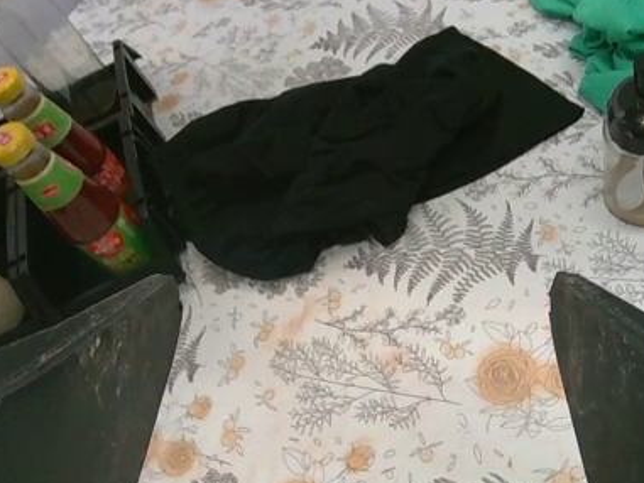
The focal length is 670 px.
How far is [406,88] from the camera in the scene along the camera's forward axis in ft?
1.86

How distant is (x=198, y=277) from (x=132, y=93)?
213mm

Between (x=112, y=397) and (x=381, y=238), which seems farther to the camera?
(x=381, y=238)

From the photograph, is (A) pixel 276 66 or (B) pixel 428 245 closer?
(B) pixel 428 245

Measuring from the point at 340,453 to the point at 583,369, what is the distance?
37.3 cm

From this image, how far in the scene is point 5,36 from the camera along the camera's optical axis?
0.62 metres

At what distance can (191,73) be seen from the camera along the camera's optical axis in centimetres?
78.5

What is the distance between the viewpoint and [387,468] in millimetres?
456

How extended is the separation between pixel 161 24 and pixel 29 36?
259mm

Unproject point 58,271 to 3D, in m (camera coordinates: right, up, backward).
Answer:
(-0.237, -0.026, -0.619)

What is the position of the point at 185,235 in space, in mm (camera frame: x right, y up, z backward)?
(-127, 6, -630)

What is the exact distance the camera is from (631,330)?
0.10 m

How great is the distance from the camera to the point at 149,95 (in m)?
0.76

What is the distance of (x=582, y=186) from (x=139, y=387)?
46.9 cm

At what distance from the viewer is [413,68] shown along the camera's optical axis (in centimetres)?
61.3

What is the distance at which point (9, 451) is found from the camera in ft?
0.28

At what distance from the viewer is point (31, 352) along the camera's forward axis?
0.10 m

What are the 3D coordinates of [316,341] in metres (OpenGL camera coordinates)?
(-0.003, -0.078, -0.528)

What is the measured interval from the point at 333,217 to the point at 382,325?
9.3 cm

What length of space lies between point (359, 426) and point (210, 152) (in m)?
0.26

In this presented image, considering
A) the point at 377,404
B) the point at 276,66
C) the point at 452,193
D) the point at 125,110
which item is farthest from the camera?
the point at 276,66

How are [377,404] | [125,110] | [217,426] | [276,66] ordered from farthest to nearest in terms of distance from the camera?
1. [276,66]
2. [125,110]
3. [217,426]
4. [377,404]

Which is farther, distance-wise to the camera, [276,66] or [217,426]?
[276,66]
